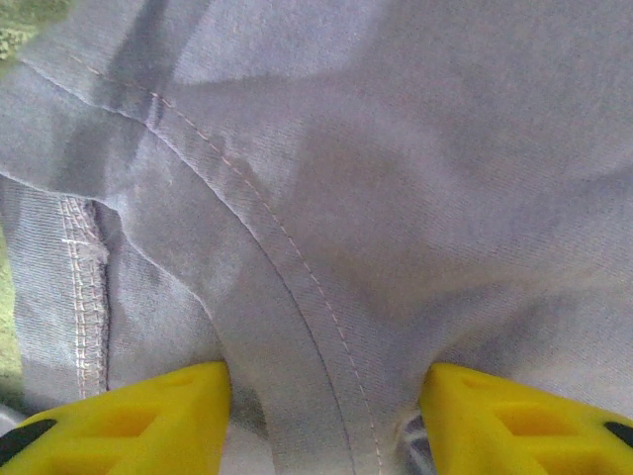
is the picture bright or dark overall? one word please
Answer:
bright
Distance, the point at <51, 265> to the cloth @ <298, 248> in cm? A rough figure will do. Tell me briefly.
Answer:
The vector from the point at <51, 265> to the cloth @ <298, 248> has a length of 6 centimetres.
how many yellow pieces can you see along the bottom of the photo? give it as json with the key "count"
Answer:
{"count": 2}
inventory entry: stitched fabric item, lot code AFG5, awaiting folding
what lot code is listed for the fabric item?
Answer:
lot code AFG5
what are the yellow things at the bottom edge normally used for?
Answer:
they're gripper fingers, used for grabbing and holding objects.
